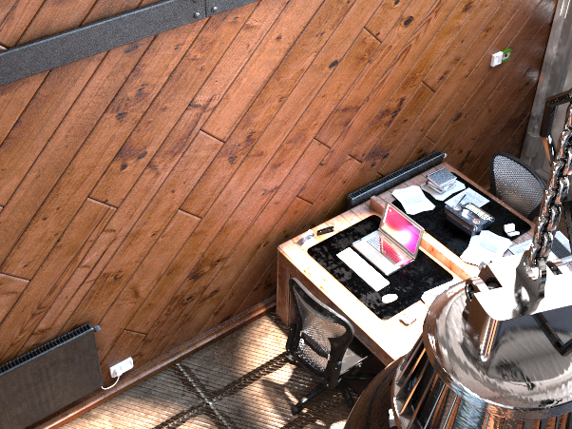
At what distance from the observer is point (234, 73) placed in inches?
202

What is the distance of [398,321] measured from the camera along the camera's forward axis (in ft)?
18.6

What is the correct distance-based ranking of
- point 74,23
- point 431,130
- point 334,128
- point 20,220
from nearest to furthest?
point 74,23, point 20,220, point 334,128, point 431,130

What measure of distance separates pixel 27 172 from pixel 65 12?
0.94 metres

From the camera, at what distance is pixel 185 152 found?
5246 millimetres

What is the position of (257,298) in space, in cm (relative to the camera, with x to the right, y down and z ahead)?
(-23, 65, 659)

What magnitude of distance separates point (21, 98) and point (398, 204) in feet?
10.6

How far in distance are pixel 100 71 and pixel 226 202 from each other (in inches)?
60.3

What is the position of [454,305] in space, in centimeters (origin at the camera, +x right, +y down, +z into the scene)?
(20, 11, 100)

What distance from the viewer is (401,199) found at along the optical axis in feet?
21.6

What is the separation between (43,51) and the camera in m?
4.17

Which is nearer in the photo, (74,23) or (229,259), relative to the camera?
(74,23)

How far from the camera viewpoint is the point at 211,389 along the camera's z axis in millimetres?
6126

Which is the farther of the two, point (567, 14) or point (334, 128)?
point (567, 14)

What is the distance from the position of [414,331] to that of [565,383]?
4744 millimetres

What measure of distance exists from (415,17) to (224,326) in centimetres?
269

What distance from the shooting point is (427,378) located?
40.0 inches

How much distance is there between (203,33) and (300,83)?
0.95m

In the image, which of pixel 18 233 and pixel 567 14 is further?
pixel 567 14

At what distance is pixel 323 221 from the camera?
6.57 meters

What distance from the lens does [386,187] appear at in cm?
670

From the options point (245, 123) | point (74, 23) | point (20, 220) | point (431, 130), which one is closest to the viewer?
point (74, 23)

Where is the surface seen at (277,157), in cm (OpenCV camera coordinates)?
(-6, -39, 581)
